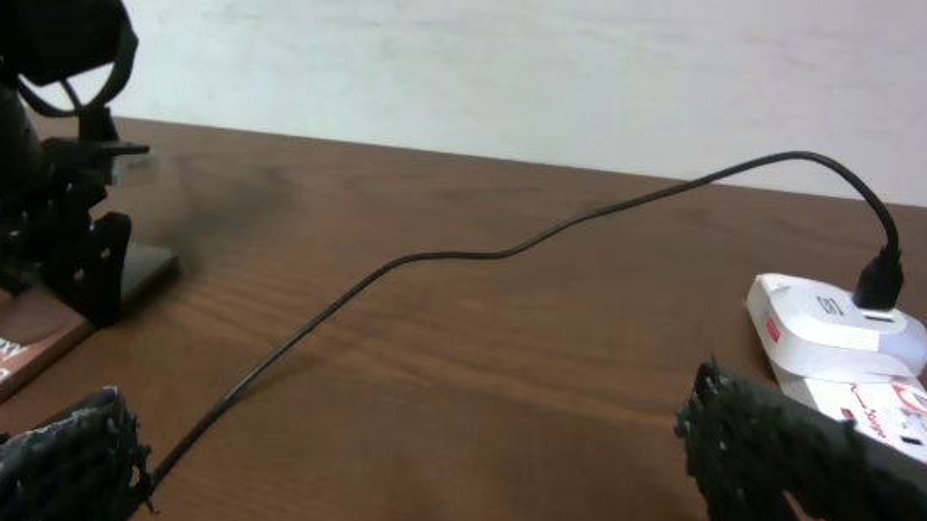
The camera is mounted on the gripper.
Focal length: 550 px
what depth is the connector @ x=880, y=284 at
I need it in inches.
The camera is 11.4 in from the connector @ x=880, y=284.
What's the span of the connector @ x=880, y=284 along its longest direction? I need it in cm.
Approximately 3.4 cm.
